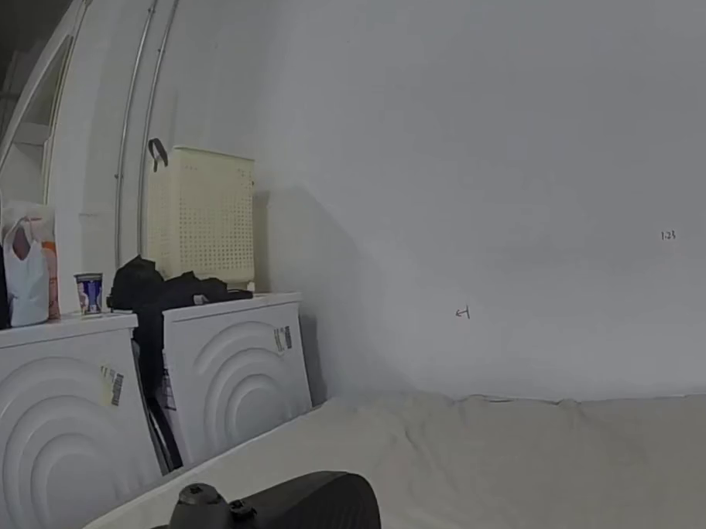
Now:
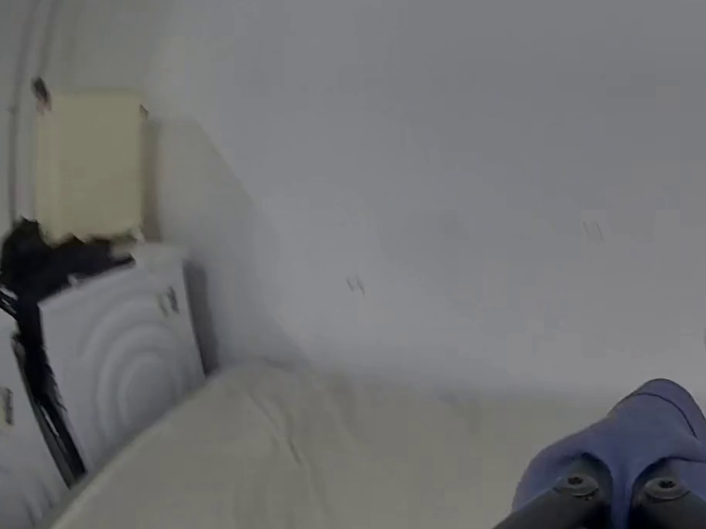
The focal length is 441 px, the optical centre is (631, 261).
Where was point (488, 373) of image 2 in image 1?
[589, 381]
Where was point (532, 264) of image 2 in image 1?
[621, 274]
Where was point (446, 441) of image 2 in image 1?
[556, 427]
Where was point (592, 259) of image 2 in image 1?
[672, 262]
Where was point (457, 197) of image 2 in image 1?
[550, 225]
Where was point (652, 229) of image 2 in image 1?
out of view
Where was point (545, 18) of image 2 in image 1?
[602, 73]
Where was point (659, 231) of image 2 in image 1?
out of view
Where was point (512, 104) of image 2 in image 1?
[587, 144]
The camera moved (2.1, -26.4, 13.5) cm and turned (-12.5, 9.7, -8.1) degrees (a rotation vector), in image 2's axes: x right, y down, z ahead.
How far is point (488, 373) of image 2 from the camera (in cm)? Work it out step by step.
Same point in image 1: (589, 381)
Lens distortion: too large to triangulate
Depth by eye ~ 114.0 cm
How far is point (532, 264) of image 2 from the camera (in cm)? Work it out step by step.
Same point in image 1: (621, 274)
Lens distortion: small
With the camera's turn undone = (621, 274) rotated by (12.5, -9.7, 8.1) degrees = (550, 169)
Parallax in y = 169 - 264 = -95 px
Pixels from centre = 169 - 261 = -92 px
Depth = (focal length * move down - pixels from centre * move ahead) / parallax = (441 * (-26.4) - (-92) * 13.5) / (-95) = (-11642.4 - (-1242)) / (-95) = -10400.4 / (-95) = 109.5 cm
